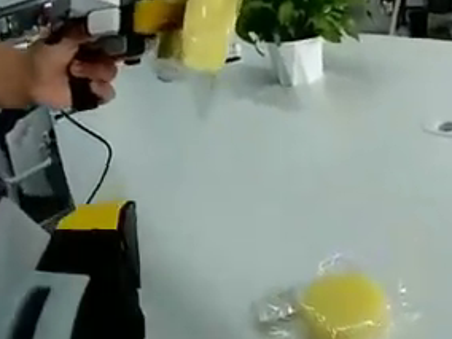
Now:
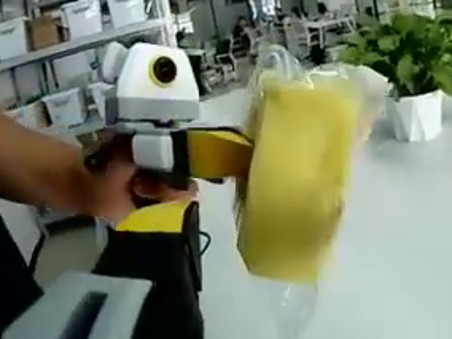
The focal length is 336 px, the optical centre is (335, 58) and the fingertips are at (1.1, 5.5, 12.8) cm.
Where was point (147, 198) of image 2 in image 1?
[81, 77]
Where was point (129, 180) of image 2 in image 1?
[69, 63]
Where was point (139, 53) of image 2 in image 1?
out of view
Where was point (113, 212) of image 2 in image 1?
[52, 94]
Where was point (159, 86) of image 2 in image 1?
out of view
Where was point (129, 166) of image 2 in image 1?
[73, 46]
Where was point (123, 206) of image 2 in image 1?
[61, 88]
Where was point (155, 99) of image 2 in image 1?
out of view
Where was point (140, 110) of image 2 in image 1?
[86, 4]
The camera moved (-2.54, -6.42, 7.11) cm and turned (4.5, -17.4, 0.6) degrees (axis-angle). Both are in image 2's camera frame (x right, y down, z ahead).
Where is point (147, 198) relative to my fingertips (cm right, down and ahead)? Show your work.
Same point in image 1: (81, 77)
Lens distortion: too large to triangulate
Depth by eye ≈ 22.7 cm
Right of the camera ≈ -15.4 cm
Down from the camera ≈ 11.5 cm
Offset = (right, down, depth) − fingertips = (-15.4, 11.5, 22.7) − (1.1, 5.5, 12.8) = (-16.5, 6.0, 9.9) cm
Would the fingertips close on that exact spot? no
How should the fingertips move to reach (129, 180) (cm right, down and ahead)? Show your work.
Same point in image 1: (69, 63)
Lens distortion: too large to triangulate
Depth by eye ≈ 21.9 cm
Right of the camera ≈ -16.4 cm
Down from the camera ≈ 9.8 cm
Offset = (right, down, depth) − fingertips = (-16.4, 9.8, 21.9) − (1.1, 5.5, 12.8) = (-17.5, 4.3, 9.1) cm
Would the fingertips close on that exact spot? no
